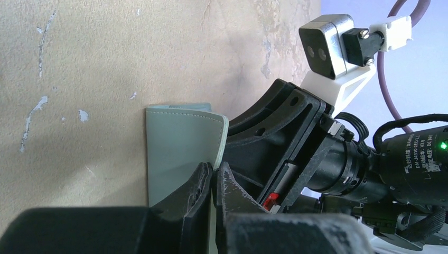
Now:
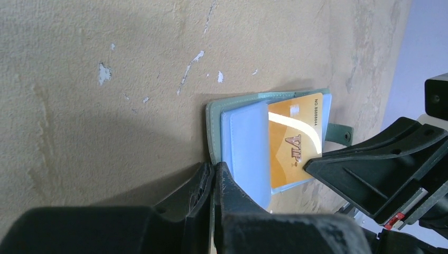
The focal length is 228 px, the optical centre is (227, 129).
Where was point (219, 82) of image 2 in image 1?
[83, 120]
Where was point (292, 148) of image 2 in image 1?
hidden
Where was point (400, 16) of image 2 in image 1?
out of view
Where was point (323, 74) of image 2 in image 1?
[229, 71]
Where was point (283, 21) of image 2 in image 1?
[157, 33]
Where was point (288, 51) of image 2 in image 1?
[174, 61]
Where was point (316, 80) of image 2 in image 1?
[222, 78]
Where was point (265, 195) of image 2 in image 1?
hidden
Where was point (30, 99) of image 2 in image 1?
out of view
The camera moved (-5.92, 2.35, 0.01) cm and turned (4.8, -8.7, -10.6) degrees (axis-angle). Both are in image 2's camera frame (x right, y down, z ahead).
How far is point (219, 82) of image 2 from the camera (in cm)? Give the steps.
Match in image 1: (83, 120)
Lens distortion: small
With the camera's turn undone = (83, 120) rotated by (-4.8, 8.7, 10.6) degrees = (130, 118)
Disparity in x = 130 - 219 = -89 px
Pixels from centre = 130 - 227 = -97 px
Depth = (focal length * move right - pixels from centre * move ahead) / disparity = (228 * (-5.92) - (-97) * 0.01) / (-89) = (-1349.76 - (-0.97)) / (-89) = -1348.79 / (-89) = 15.2 cm
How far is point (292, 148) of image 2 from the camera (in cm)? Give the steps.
Match in image 1: hidden, so can't triangulate
Depth ~ 19.8 cm
